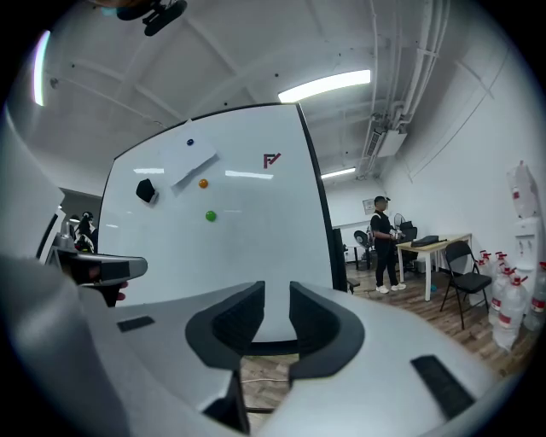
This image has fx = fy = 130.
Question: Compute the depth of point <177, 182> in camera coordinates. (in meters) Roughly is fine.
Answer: 0.37 m

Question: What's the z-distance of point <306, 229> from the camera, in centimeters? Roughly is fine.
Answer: 36 cm

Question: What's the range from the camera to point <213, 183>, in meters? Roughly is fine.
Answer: 0.39 m

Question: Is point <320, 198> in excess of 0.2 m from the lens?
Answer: yes

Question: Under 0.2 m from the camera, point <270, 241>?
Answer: no

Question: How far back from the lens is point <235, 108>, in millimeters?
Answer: 472 mm

